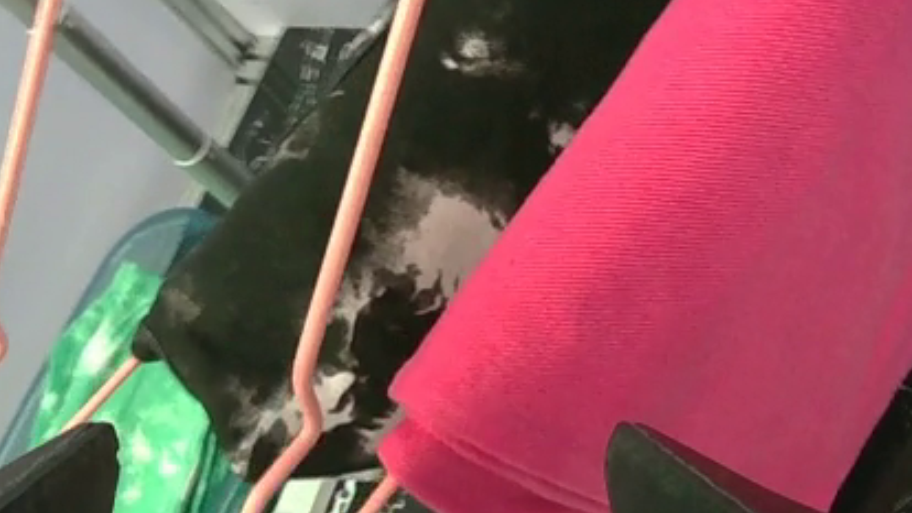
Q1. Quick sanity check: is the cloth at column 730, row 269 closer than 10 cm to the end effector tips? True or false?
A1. False

